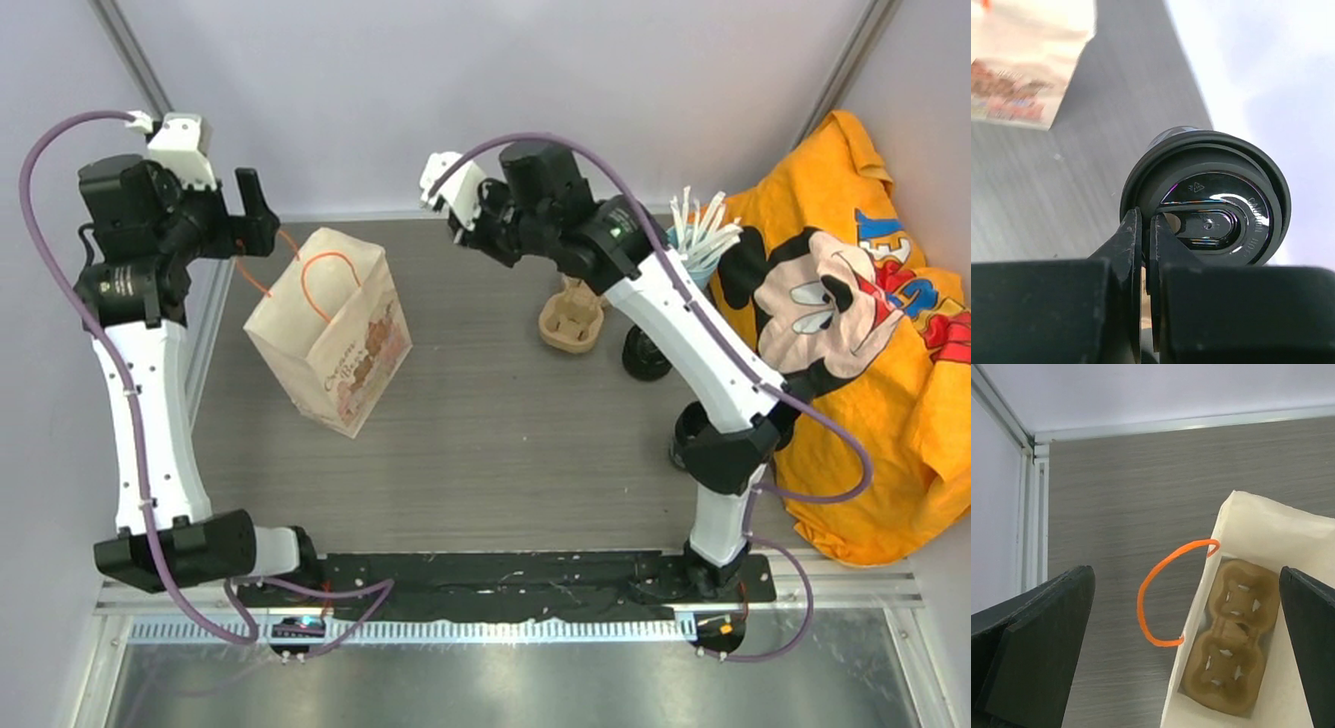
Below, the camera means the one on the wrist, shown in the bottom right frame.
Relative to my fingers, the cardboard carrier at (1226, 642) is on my right.
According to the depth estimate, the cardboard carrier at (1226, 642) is 49.1 cm from the camera.
